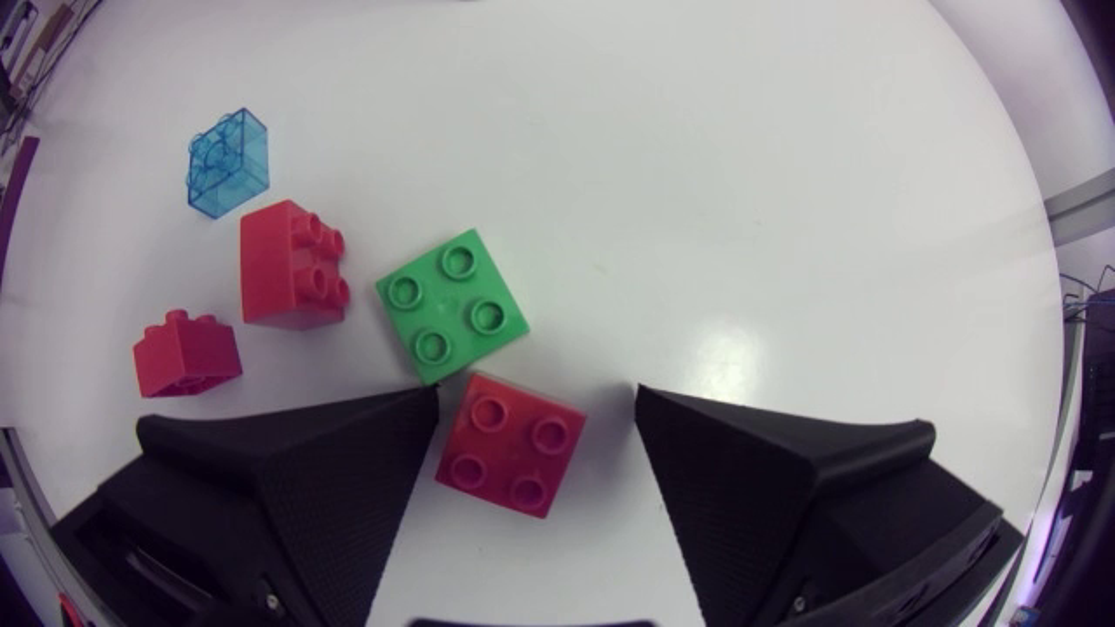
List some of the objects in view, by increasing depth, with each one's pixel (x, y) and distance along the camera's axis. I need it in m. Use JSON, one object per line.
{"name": "red toy brick", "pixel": [290, 277], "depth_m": 0.087}
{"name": "red toy brick", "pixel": [511, 448], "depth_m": 0.095}
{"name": "green toy brick", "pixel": [450, 307], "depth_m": 0.100}
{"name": "translucent blue toy brick", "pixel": [229, 161], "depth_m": 0.105}

